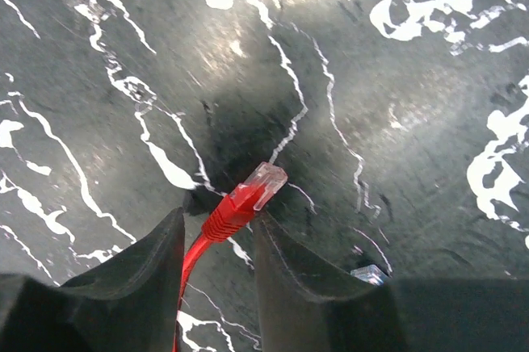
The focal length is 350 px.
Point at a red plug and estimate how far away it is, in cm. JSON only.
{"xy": [248, 200], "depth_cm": 13.9}
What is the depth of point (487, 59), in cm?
11.8
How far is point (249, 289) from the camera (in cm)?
16.6
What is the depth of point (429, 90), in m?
0.12
